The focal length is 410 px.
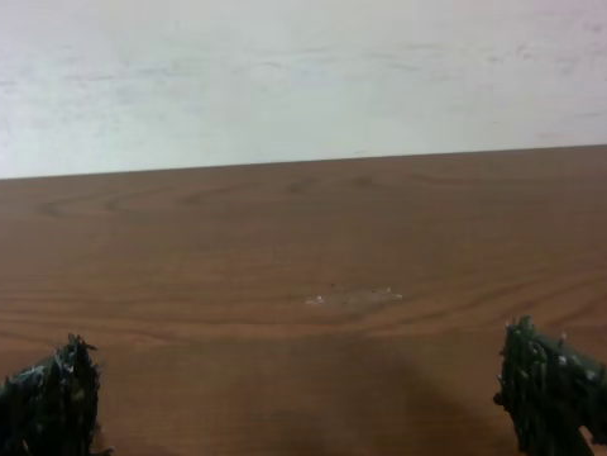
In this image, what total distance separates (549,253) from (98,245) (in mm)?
463

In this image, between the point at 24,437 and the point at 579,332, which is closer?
the point at 24,437

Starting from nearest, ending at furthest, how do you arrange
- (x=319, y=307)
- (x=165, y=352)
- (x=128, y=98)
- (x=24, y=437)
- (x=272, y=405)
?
1. (x=24, y=437)
2. (x=272, y=405)
3. (x=165, y=352)
4. (x=319, y=307)
5. (x=128, y=98)

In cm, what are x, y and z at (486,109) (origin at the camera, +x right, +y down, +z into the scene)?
(25.6, -16.6, 58.3)

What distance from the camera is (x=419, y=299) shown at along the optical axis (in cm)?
35.2

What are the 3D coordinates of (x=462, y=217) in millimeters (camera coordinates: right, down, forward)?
(175, -12, 460)

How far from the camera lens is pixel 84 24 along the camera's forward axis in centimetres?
50.4

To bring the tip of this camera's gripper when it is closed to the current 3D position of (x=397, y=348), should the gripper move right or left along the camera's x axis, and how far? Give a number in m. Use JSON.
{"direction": "right", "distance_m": 0.074}

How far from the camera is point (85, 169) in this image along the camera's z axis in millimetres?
603

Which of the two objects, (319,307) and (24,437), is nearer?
(24,437)

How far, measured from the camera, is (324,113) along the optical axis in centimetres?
57.6

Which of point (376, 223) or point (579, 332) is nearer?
point (579, 332)

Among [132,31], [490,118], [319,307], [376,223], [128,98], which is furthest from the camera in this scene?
[490,118]

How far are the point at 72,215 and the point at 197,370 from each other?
0.316 metres

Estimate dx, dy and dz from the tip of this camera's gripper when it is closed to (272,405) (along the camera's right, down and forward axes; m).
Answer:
(-0.017, 0.083, 0.176)

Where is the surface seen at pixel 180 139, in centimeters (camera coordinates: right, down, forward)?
(-17.9, -12.7, 58.6)

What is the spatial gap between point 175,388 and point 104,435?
51 millimetres

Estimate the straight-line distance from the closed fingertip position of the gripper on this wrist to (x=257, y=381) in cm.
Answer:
20.8

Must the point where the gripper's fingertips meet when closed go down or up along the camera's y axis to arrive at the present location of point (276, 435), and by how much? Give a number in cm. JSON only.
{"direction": "down", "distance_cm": 9.4}

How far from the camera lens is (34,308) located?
0.360m

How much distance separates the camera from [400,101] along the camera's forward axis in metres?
0.572

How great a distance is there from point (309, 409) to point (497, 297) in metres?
0.190

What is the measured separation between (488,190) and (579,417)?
0.483 meters

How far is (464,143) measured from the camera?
1.997ft

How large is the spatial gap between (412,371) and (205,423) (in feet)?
0.475

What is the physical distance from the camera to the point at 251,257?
41.3 cm

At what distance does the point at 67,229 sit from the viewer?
18.66 inches
